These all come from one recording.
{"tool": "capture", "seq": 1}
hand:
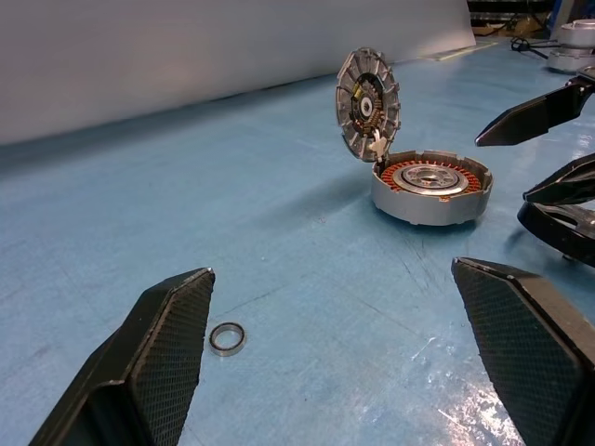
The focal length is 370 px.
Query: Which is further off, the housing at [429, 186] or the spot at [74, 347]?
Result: the housing at [429, 186]
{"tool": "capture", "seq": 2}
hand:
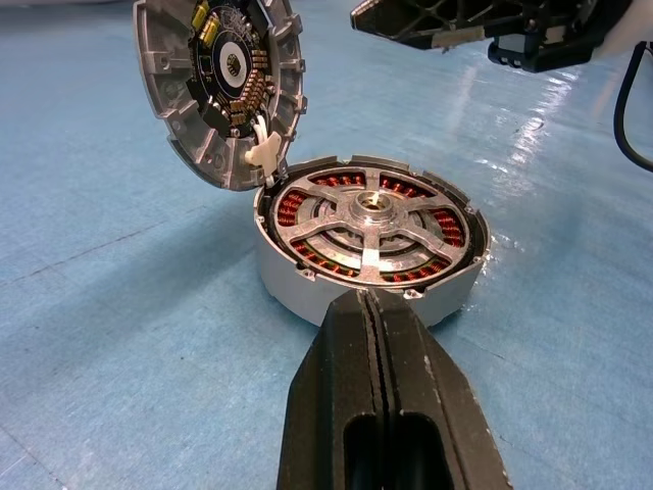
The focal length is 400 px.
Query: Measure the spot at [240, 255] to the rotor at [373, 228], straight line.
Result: around 6.3 cm
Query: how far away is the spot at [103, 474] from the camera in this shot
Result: around 10.9 cm
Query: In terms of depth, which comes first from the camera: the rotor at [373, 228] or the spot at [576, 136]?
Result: the rotor at [373, 228]
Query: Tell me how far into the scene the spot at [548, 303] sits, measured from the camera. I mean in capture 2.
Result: around 18.4 cm
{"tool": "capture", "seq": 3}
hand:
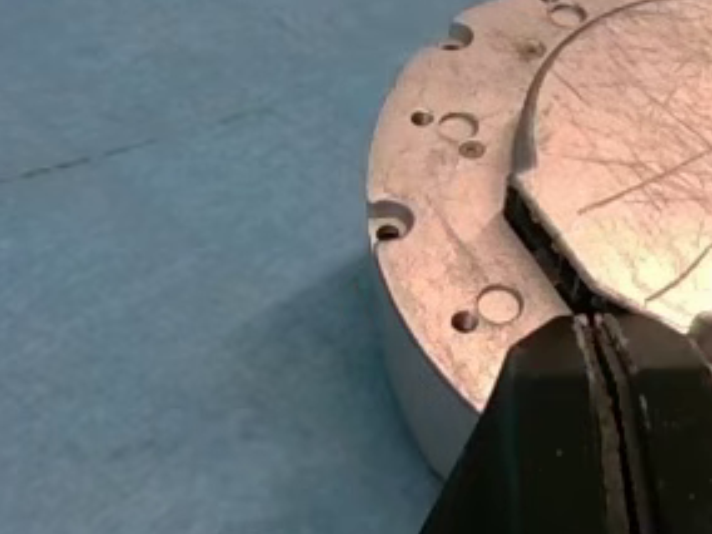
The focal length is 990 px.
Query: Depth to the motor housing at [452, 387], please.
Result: around 10.6 cm
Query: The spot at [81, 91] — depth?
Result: around 18.2 cm
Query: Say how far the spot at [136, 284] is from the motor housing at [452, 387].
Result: around 6.1 cm
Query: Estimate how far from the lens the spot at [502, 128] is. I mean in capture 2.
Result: around 34.2 cm
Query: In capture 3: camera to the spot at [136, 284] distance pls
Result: around 15.0 cm
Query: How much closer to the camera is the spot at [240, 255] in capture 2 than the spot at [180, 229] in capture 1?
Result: 10.6 cm
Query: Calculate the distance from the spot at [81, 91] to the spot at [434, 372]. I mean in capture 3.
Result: around 10.2 cm
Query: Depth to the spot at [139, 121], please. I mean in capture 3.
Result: around 17.8 cm
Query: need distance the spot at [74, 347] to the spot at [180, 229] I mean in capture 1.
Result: around 11.6 cm
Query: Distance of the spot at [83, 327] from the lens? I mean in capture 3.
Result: around 14.3 cm
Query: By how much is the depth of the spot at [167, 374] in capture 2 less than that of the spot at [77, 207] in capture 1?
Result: 18.4 cm
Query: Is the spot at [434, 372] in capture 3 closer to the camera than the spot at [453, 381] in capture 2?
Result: no
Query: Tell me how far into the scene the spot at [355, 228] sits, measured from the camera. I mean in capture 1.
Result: around 28.8 cm
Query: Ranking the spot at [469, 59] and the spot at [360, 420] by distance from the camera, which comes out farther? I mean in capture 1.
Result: the spot at [469, 59]
